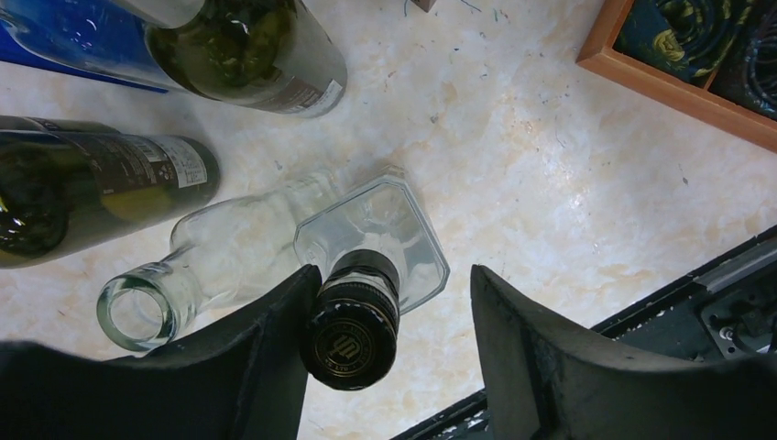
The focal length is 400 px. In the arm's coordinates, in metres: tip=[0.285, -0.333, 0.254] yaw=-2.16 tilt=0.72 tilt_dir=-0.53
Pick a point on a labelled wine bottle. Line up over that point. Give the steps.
Labelled wine bottle: pixel (93, 185)
Spot straight below the gripper: (394, 271)
Error right in the image ≈ -0.179 m
Error up in the image ≈ 0.026 m
Image right, in the arm's axes = (cos(yaw), sin(yaw)) = (cos(-2.16), sin(-2.16)) = (-0.556, -0.831)
Image up, in the arm's axes = (-sin(yaw), cos(yaw)) = (0.831, -0.556)
Move = error right × image right + error up × image up = -0.179 × (-0.556, -0.831) + 0.026 × (0.831, -0.556) = (0.121, 0.134) m
Target = tip + move = (0.285, -0.333) + (0.121, 0.134) = (0.406, -0.199) m
Length of the move = √(0.121² + 0.134²) = 0.181 m
Lined up to begin with (within 0.02 m)? 0.181 ≥ 0.02, so no
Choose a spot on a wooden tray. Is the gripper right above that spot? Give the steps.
Wooden tray: pixel (689, 98)
Spot straight below the gripper: (394, 271)
Error right in the image ≈ 0.229 m
Error up in the image ≈ 0.092 m
Image right, in the arm's axes = (cos(yaw), sin(yaw)) = (cos(-2.16), sin(-2.16)) = (-0.556, -0.831)
Image up, in the arm's axes = (-sin(yaw), cos(yaw)) = (0.831, -0.556)
Move = error right × image right + error up × image up = 0.229 × (-0.556, -0.831) + 0.092 × (0.831, -0.556) = (-0.051, -0.241) m
Target = tip + move = (0.285, -0.333) + (-0.051, -0.241) = (0.234, -0.574) m
Length of the move = √((-0.051)² + (-0.241)²) = 0.246 m
Lined up (within 0.02 m)? 0.246 ≥ 0.02, so no
